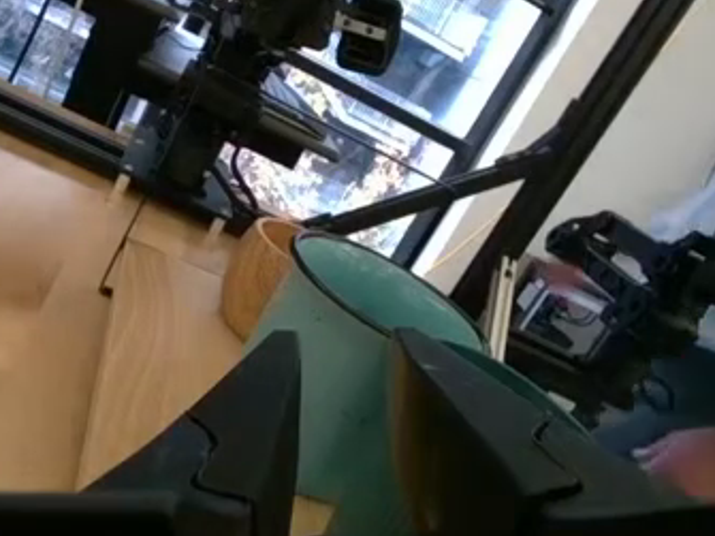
Of the spot at pixel (193, 423) and the spot at pixel (609, 5), the one with the larger depth is the spot at pixel (609, 5).
Of the pair the spot at pixel (71, 253) and the spot at pixel (457, 455), the one farther out is the spot at pixel (71, 253).
The camera sees the spot at pixel (54, 30) at a depth of 100.8 cm.
